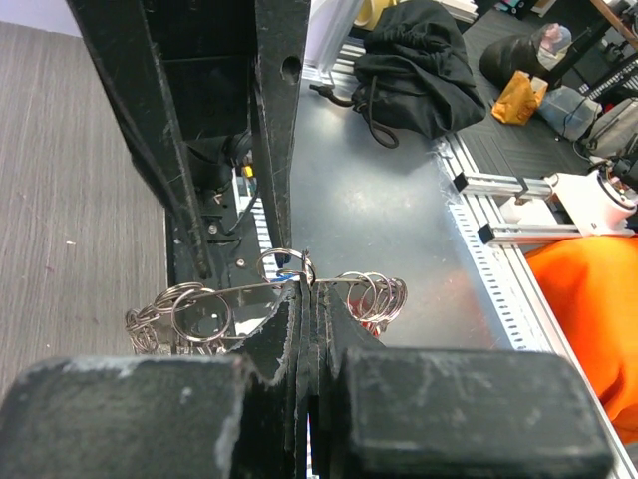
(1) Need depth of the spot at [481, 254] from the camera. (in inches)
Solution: 26.0
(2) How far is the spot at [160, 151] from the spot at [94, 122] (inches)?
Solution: 17.7
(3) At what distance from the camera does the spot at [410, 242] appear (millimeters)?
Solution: 608
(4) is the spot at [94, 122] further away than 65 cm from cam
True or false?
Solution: False
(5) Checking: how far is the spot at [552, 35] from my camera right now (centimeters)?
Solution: 270.9
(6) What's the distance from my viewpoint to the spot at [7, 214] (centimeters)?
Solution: 40.6
